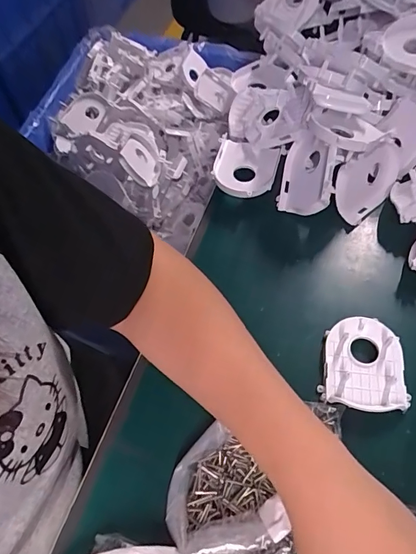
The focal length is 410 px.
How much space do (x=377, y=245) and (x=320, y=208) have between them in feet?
0.248

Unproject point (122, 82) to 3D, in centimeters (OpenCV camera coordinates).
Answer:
(-15.0, -34.5, 75.8)

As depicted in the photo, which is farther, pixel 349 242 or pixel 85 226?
pixel 349 242

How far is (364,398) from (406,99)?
29.5 cm

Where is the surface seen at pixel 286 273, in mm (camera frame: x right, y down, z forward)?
(78, -4, 402)

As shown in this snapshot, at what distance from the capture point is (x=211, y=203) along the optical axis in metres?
0.441

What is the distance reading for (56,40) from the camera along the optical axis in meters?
1.316

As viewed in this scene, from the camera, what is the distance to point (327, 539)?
7.81 inches

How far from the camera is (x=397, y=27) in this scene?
405mm

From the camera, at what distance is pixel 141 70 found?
0.778m

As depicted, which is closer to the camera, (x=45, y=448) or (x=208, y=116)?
(x=45, y=448)

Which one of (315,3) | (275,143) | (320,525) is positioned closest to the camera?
(320,525)

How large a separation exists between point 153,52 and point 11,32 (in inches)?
26.39

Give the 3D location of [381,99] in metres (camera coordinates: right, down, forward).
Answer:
(0.174, -0.178, 0.410)

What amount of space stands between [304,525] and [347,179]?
0.303 meters

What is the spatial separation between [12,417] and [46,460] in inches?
2.18

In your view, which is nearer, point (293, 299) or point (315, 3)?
point (293, 299)

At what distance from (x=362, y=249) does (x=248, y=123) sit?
18.6cm

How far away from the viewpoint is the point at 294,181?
42.2 cm

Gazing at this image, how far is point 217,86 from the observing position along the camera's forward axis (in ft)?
2.513

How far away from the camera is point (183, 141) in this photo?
728 millimetres

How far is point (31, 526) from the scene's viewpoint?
1.003 feet

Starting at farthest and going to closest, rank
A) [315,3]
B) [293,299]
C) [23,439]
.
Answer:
1. [315,3]
2. [293,299]
3. [23,439]
